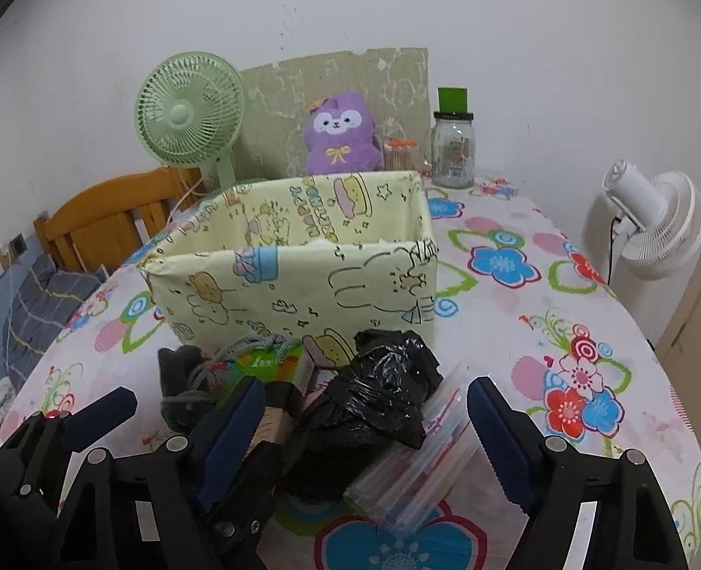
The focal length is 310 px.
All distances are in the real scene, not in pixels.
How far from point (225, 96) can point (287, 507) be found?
539mm

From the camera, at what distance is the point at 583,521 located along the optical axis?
93 mm

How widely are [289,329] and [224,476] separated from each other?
0.128 meters

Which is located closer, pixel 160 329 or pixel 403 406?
pixel 403 406

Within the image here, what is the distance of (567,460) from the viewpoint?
5.4cm

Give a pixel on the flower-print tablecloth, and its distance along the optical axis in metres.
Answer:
(518,317), 0.236 metres

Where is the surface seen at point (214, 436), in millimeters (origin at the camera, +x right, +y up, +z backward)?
(-38, -41, -71)

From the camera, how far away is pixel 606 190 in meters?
0.476

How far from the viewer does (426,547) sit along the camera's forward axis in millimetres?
109

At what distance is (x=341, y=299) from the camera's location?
0.173 metres

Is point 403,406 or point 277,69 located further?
point 277,69

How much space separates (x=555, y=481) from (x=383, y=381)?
10.5cm

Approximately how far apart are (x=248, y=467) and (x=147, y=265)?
157mm

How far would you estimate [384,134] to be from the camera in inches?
24.10

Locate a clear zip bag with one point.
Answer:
[412,465]

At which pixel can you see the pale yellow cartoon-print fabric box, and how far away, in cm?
[294, 276], 16.7 cm

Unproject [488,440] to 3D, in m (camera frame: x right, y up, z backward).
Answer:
(0.046, -0.052, -0.085)

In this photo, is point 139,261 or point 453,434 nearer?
point 453,434

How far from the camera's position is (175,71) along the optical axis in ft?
1.176

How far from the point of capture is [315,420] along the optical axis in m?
0.142
